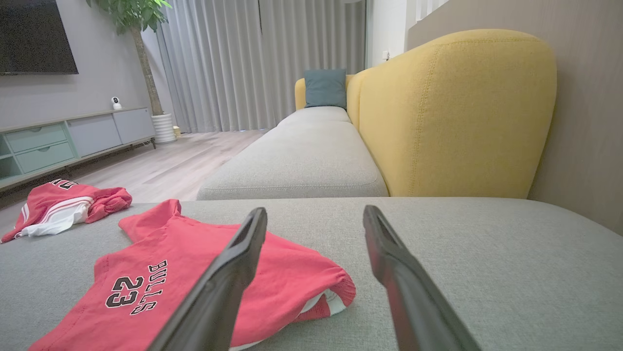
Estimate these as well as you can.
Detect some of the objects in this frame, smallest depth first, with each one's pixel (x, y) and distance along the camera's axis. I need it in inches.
- red and white clothing: [136, 288]; 9.9 in
- red and white clothing: [52, 207]; 17.5 in
- yellow gray sofa: [468, 113]; 19.2 in
- teal pillow: [323, 87]; 103.0 in
- gray curtain: [229, 65]; 136.8 in

